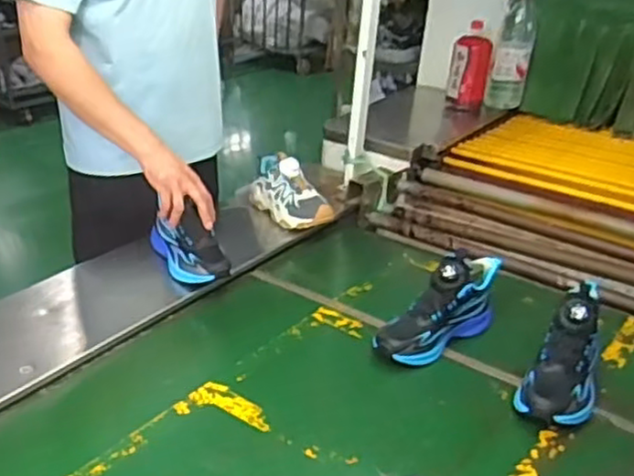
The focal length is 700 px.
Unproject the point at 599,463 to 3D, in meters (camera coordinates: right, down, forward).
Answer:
(0.364, 0.301, 0.943)

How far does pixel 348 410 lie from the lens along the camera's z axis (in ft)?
3.284

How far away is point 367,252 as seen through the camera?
66.70 inches

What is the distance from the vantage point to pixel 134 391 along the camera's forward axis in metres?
1.001

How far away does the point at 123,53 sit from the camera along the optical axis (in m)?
1.257

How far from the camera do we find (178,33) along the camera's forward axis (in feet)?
4.301

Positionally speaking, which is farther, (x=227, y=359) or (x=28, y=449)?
(x=227, y=359)

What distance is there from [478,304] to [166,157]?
0.586 metres

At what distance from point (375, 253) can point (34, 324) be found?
2.836 feet

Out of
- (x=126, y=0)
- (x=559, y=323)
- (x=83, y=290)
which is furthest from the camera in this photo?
(x=83, y=290)

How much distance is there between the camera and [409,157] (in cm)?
169.7

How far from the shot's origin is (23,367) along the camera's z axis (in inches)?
38.73

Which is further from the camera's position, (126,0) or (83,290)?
(83,290)

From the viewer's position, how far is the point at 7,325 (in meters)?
1.047

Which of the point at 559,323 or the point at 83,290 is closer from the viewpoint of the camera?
the point at 559,323

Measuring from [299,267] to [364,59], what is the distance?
46.7cm

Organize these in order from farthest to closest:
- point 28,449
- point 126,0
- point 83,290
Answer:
point 83,290, point 126,0, point 28,449

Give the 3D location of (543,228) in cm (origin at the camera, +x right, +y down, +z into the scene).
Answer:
(47.1, -0.6, 160.9)

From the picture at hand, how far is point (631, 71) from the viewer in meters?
1.820

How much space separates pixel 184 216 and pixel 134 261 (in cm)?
32.8

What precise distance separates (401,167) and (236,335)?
2.262 ft

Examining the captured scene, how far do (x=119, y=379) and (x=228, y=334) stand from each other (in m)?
0.228

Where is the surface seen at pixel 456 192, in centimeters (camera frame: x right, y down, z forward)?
(30.5, -8.9, 169.6)
